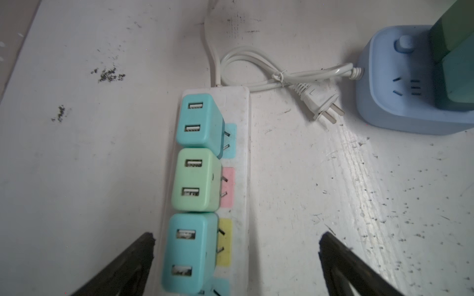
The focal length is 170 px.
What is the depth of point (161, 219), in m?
0.185
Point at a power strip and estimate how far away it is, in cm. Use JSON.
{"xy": [229, 283], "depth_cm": 13.1}
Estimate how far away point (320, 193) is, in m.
0.165
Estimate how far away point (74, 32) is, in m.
0.309
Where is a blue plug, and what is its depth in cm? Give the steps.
Location: (201, 123)
Edges: (198, 147), (207, 93)
Span in pixels = √((207 - 198)² + (147 - 93)²) = 55 px
Real span ≈ 4.0 cm
Depth = focal length × real span / span in pixels = 170 × 4.0 / 55 = 12.4 cm
